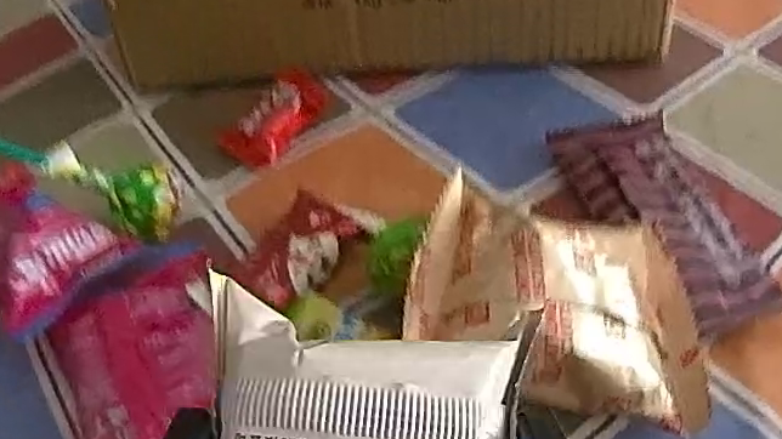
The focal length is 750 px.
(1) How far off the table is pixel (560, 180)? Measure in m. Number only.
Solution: 0.000
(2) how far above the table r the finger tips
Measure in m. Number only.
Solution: 0.053
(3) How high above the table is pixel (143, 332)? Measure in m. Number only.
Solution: 0.015
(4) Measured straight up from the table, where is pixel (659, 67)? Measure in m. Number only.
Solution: 0.000
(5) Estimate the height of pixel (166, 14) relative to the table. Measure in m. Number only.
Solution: 0.041
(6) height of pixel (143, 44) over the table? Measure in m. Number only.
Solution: 0.028
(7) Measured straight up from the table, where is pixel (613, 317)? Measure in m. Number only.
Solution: 0.028
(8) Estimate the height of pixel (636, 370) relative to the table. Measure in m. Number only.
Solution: 0.020
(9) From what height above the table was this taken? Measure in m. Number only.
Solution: 0.168
